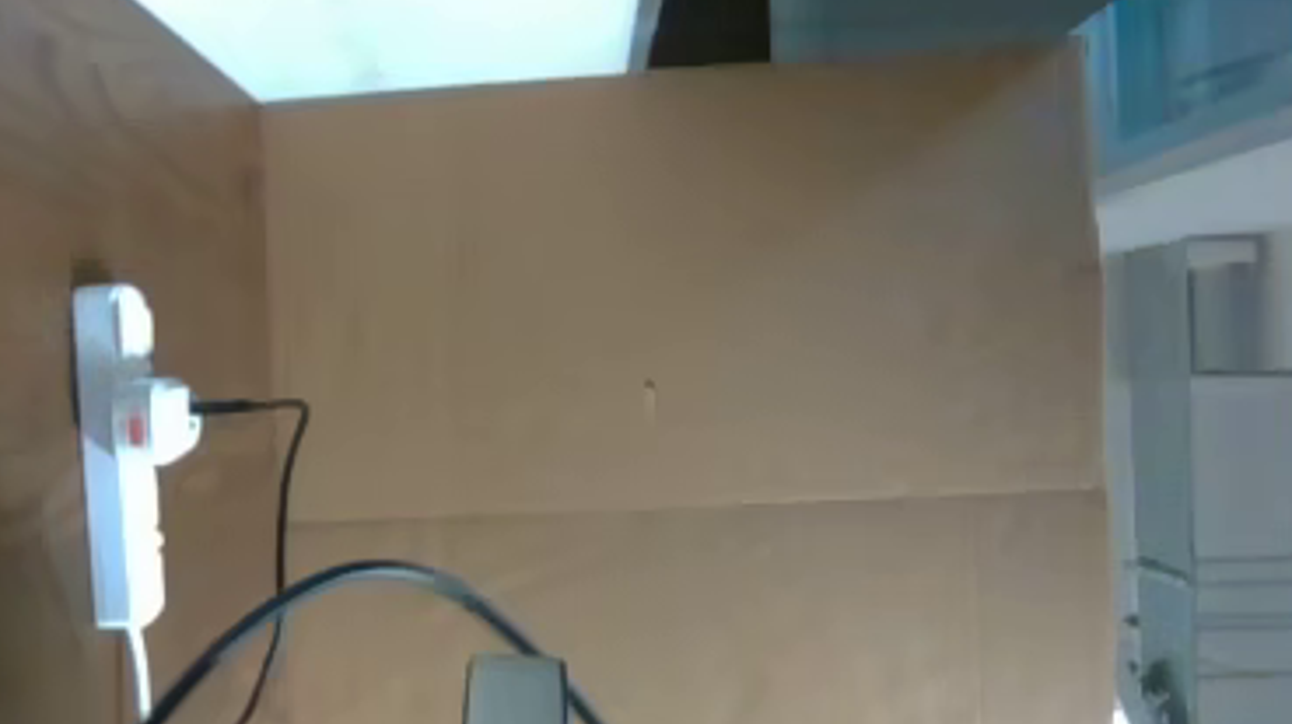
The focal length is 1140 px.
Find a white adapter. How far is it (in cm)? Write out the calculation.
Position in the image: (134, 407)
Opposite edges: (128, 286), (152, 621)
Apparent span = sqrt((152 - 128)^2 + (621 - 286)^2) = 336 px
True span ≈ 20.8 cm
Depth = focal length * true span / apparent span = 1140 * 20.8 / 336 = 70.6 cm
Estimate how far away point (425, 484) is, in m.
1.093
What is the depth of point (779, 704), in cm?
105.6
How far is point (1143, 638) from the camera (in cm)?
311.2
